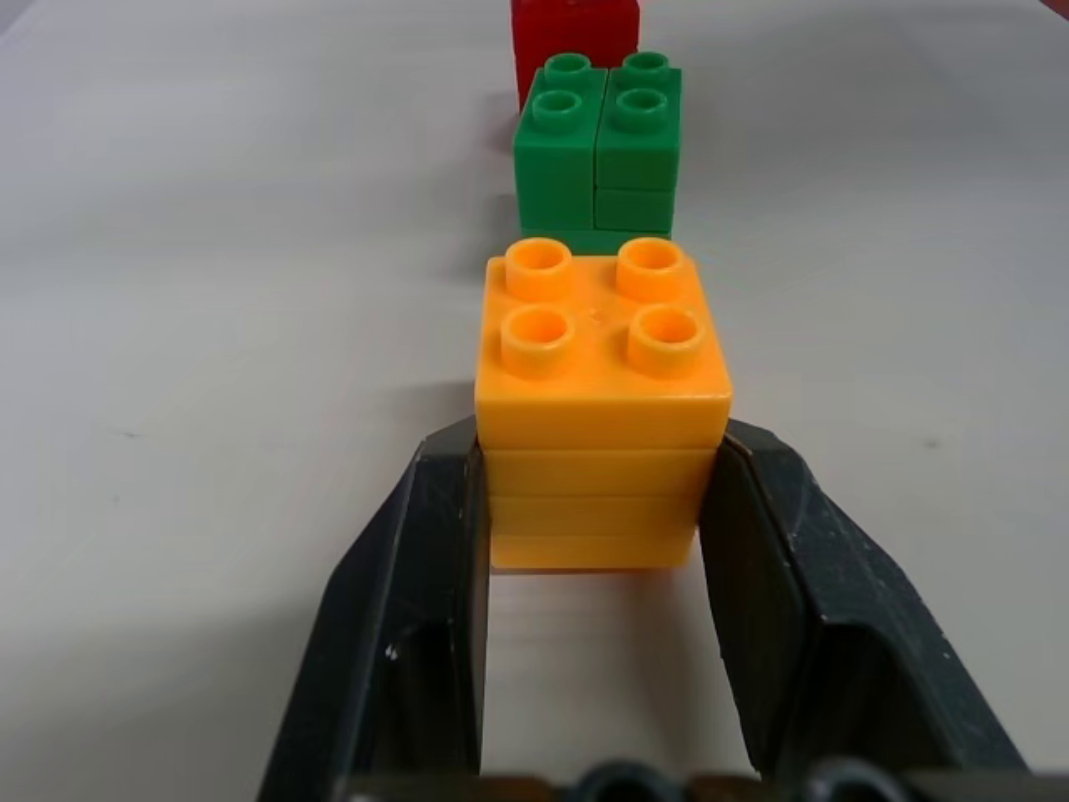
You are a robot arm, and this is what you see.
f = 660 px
Operator: Guess how far the green cube seen at x=555, y=141 is from the lens. Roughly is fine.
Robot: about 0.13 m
Operator: Verify: width of the green cube seen at x=555, y=141 > 0.04 m?
Robot: no
